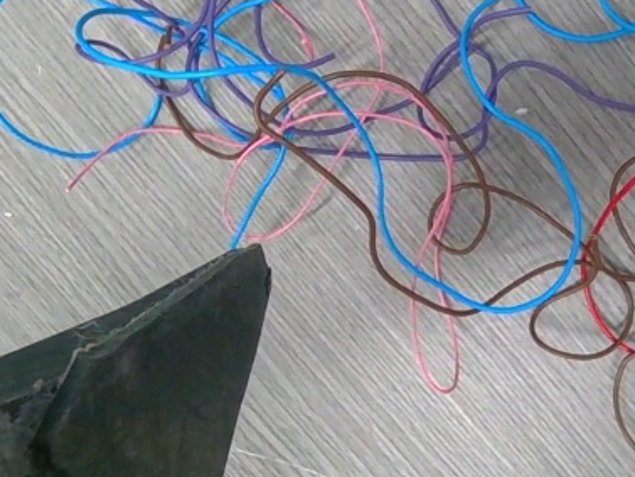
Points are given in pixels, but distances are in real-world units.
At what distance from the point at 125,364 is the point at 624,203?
0.619 feet

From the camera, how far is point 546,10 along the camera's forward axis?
228mm

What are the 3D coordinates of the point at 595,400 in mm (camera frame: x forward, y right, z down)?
(259, 102, 61)

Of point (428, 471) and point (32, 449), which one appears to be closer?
point (32, 449)

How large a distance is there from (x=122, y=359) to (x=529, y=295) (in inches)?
7.30

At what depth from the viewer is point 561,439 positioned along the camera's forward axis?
267 mm

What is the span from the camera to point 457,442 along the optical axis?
28.1 centimetres

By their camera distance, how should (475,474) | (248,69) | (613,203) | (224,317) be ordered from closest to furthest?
(224,317)
(613,203)
(248,69)
(475,474)

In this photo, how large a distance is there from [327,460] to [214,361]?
0.184 meters

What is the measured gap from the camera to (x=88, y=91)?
11.46 inches

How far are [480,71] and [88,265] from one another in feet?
0.564

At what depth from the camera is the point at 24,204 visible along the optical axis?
12.33 inches

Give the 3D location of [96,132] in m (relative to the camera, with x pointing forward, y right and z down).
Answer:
(0.295, -0.080, -0.040)

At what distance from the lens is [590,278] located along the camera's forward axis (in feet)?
0.795

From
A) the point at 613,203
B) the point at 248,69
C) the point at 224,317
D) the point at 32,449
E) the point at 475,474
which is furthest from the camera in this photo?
the point at 475,474

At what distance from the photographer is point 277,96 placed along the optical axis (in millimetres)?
265

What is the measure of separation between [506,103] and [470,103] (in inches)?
0.48

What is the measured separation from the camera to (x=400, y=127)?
0.838 feet

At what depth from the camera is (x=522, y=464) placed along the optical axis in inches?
10.83

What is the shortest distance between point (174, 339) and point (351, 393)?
0.604 feet

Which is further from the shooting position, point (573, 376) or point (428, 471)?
point (428, 471)

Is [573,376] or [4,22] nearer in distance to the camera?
[573,376]

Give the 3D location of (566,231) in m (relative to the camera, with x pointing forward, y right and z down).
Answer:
(0.223, 0.079, -0.002)
